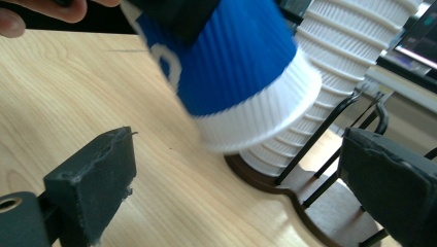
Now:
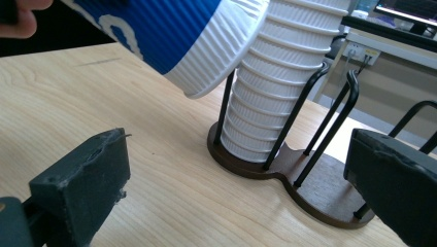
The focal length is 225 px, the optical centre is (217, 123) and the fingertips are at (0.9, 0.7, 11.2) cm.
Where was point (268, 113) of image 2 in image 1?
[292, 130]
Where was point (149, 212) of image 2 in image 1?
[162, 204]
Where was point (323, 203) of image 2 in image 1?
[329, 227]
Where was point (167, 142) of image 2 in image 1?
[185, 140]
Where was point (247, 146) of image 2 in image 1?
[264, 158]
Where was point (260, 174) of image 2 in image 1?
[271, 188]
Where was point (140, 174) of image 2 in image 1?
[157, 166]
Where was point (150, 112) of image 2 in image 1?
[171, 108]
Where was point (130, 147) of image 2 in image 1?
[148, 139]
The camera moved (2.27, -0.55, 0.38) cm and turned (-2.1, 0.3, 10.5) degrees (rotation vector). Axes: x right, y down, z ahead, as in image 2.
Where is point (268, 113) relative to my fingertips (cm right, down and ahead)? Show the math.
Match in image 1: (292, 130)
Lens distortion: small
Without the rotation = (292, 130) rotated by (2.1, -0.3, -10.5) degrees = (290, 108)
Disparity in x = 290 - 268 = 22 px
Pixels from centre = 290 - 217 = 73 px
Depth = (focal length × move right - pixels from centre × move ahead) / disparity = (225 × 2.27 - 73 × 0.38) / 22 = (510.75 - 27.74) / 22 = 483.01 / 22 = 22.0 cm
Right of the camera = (x - centre x) × depth / focal length = (268 - 217) × 22.0 / 225 = 5.0 cm
Down from the camera = (y - centre y) × depth / focal length = (113 - 123) × 22.0 / 225 = -1.0 cm
Offset = (right, down, depth) - fingertips = (5.0, -1.0, 22.0) - (0.9, 0.7, 11.2) = (4.1, -1.7, 10.8) cm
Between the fingers? no
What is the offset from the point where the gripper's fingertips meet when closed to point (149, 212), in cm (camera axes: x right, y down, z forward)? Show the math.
Match in image 1: (162, 204)
Lens distortion: small
Without the rotation = (162, 204) rotated by (2.1, -0.3, -10.5) degrees = (176, 204)
Disparity in x = 176 - 149 = 27 px
Pixels from centre = 176 - 217 = -41 px
Depth = (focal length × move right - pixels from centre × move ahead) / disparity = (225 × 2.27 - (-41) × 0.38) / 27 = (510.75 - (-15.58)) / 27 = 526.33 / 27 = 19.5 cm
Right of the camera = (x - centre x) × depth / focal length = (149 - 217) × 19.5 / 225 = -5.9 cm
Down from the camera = (y - centre y) × depth / focal length = (212 - 123) × 19.5 / 225 = 7.7 cm
Offset = (right, down, depth) - fingertips = (-5.9, 7.7, 19.5) - (0.9, 0.7, 11.2) = (-6.8, 7.0, 8.3) cm
Between the fingers? no
